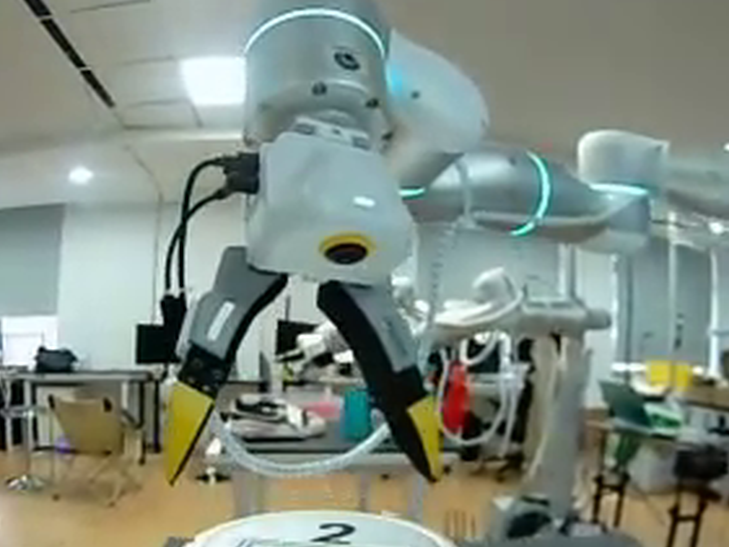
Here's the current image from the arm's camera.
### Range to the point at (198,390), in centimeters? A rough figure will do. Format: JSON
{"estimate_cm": 27}

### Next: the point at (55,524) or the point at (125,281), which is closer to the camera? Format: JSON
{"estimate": "point at (55,524)"}

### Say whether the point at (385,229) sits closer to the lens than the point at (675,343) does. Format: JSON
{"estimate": true}

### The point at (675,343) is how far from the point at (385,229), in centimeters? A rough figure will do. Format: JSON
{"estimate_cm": 498}

